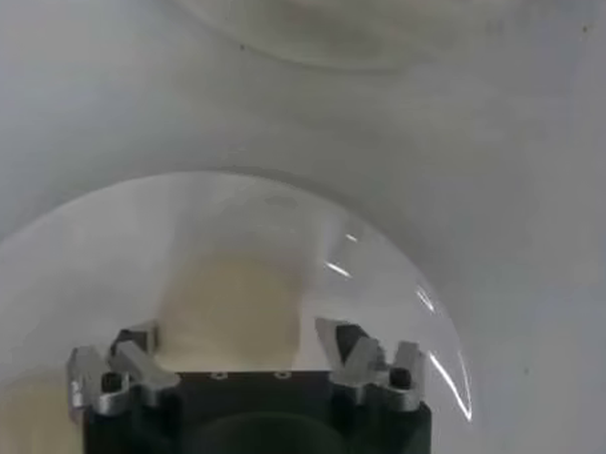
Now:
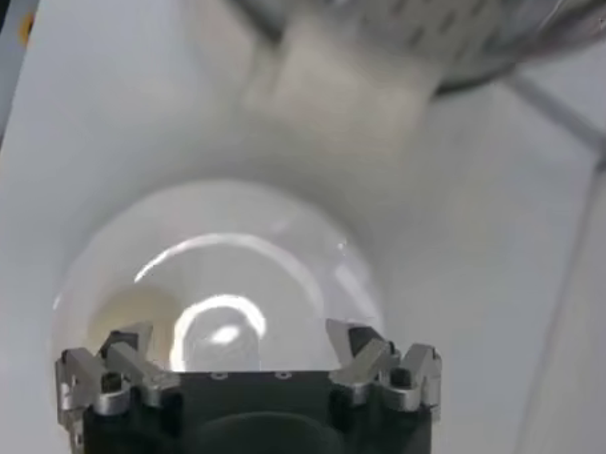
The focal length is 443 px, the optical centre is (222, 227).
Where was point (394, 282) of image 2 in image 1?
[477, 318]
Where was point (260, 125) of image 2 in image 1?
[237, 77]
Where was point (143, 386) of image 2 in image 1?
on the gripper
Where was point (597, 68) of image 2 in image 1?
out of view
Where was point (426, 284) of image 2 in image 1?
[526, 315]
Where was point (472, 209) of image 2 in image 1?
[583, 190]
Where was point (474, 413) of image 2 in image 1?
out of view
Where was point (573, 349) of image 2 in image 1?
out of view
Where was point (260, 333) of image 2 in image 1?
hidden
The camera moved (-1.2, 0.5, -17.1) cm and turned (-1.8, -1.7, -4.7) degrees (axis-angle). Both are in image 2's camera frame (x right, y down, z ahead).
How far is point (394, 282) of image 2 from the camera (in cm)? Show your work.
In image 1: (477, 318)
Lens distortion: small
With the camera's turn undone = (477, 318) rotated by (1.8, 1.7, 4.7) degrees = (485, 326)
Parallax in x = 485 − 394 = 91 px
Pixels from centre = 485 − 222 = 263 px
Depth = (focal length × move right − pixels from centre × move ahead) ÷ parallax = (443 × (-1.2) − 263 × (-17.1)) ÷ 91 = (-531.6 − (-4497.3)) ÷ 91 = 3965.7 ÷ 91 = 43.6 cm
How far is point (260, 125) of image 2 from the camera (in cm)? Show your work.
In image 1: (237, 77)
Lens distortion: small
With the camera's turn undone = (237, 77) rotated by (1.8, 1.7, 4.7) degrees = (263, 63)
Parallax in y = 63 − 125 = -62 px
Pixels from centre = 63 − 227 = -164 px
Depth = (focal length × move down − pixels from centre × move ahead) ÷ parallax = (443 × 0.5 − (-164) × (-17.1)) ÷ (-62) = (221.5 − 2804.4) ÷ (-62) = -2582.9 ÷ (-62) = 41.7 cm
